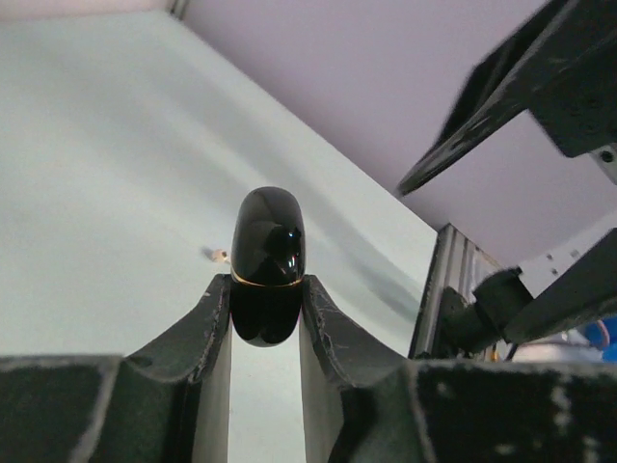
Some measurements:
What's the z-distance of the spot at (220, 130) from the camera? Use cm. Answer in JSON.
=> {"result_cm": 64.7}
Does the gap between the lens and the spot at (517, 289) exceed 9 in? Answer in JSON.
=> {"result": true}
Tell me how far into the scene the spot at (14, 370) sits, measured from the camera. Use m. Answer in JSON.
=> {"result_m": 0.031}
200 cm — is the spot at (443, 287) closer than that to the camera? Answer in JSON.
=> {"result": true}
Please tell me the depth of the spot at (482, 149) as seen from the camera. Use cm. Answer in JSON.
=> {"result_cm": 79.5}
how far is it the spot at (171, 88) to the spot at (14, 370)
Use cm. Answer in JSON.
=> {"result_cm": 68.9}
